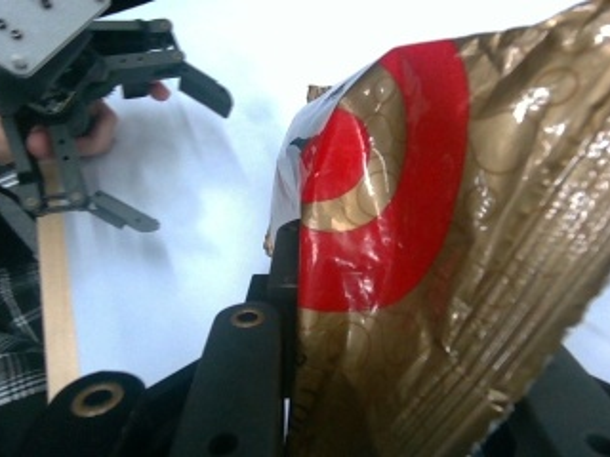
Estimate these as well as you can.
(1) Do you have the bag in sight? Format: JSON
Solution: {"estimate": true}
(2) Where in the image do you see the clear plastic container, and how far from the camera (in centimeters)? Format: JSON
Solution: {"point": null, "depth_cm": null}
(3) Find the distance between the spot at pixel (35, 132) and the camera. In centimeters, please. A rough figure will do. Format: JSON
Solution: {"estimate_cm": 24}
